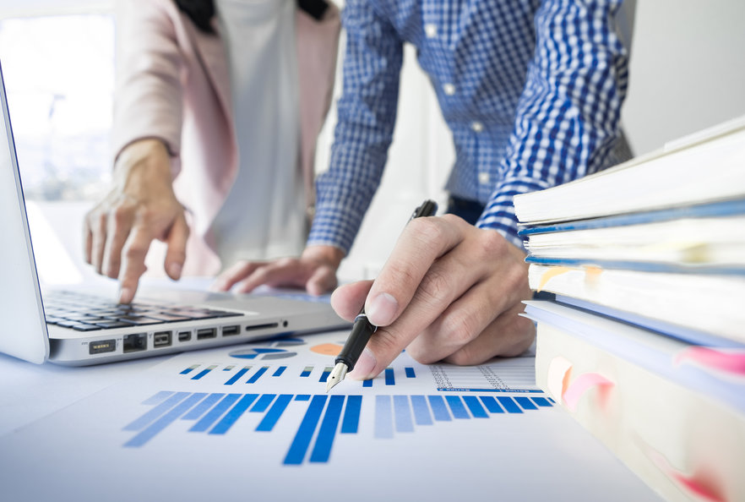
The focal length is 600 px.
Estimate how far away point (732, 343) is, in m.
0.176
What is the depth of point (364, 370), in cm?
31.3
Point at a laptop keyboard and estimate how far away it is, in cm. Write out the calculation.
Pixel: (116, 313)
Endpoints: (44, 309), (240, 314)
Size in pixels = sqrt((240 - 44)**2 + (314 - 309)**2) = 196 px
Real size ~ 13.8 cm
Depth = focal length * real size / size in pixels = 600 * 13.8 / 196 = 42.2 cm
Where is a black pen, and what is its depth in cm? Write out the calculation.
Pixel: (365, 324)
Endpoints: (328, 390), (429, 201)
Size in pixels = sqrt((429 - 328)**2 + (390 - 201)**2) = 214 px
Real size ~ 10.9 cm
Depth = focal length * real size / size in pixels = 600 * 10.9 / 214 = 30.6 cm
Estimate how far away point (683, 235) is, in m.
0.194
